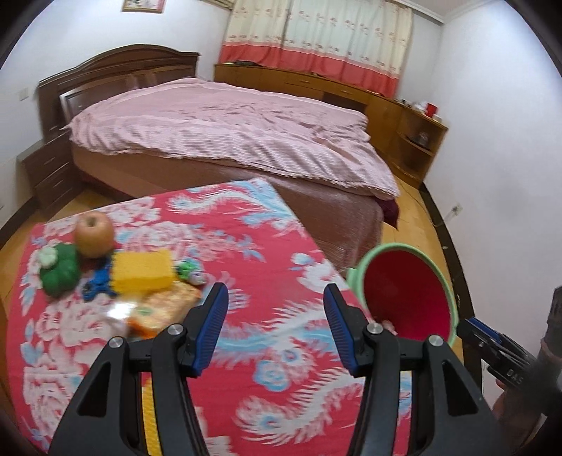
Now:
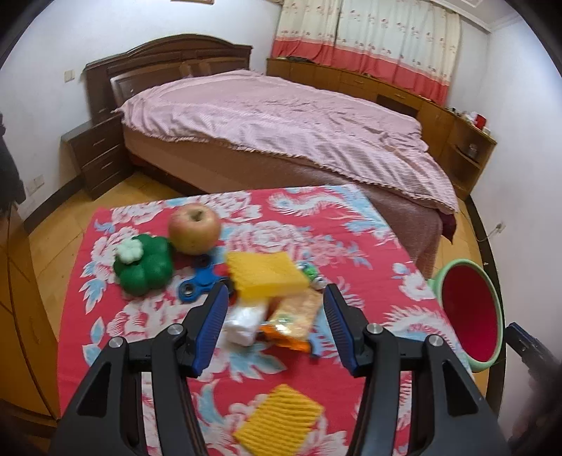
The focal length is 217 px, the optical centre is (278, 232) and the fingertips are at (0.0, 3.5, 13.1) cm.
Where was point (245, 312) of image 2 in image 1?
[120, 306]
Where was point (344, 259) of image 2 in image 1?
[232, 252]
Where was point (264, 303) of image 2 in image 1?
[138, 297]
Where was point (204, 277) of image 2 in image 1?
[101, 277]
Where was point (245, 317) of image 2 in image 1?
[118, 310]
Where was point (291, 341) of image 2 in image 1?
[146, 332]
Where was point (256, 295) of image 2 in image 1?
[126, 290]
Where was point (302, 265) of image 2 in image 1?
[184, 261]
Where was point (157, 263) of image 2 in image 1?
[67, 267]
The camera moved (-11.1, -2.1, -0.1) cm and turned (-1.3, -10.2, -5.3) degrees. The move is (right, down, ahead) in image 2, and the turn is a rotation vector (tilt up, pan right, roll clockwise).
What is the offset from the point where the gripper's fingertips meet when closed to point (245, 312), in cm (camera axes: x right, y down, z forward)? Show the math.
In image 1: (120, 306)
Lens distortion: too large to triangulate
Estimated depth ≈ 20.4 cm
Right of the camera ≈ -3.2 cm
Down from the camera ≈ 8.0 cm
From the fingertips = (right, down, depth) - fingertips = (-3.2, 8.0, 20.4) - (0.0, 3.5, 13.1) = (-3.2, 4.5, 7.3) cm
Between the fingers? no
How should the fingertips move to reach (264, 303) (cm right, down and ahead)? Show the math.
In image 1: (138, 297)
Lens distortion: too large to triangulate
Estimated depth ≈ 21.9 cm
Right of the camera ≈ -1.5 cm
Down from the camera ≈ 7.5 cm
From the fingertips = (right, down, depth) - fingertips = (-1.5, 7.5, 21.9) - (0.0, 3.5, 13.1) = (-1.5, 4.0, 8.8) cm
Between the fingers? no
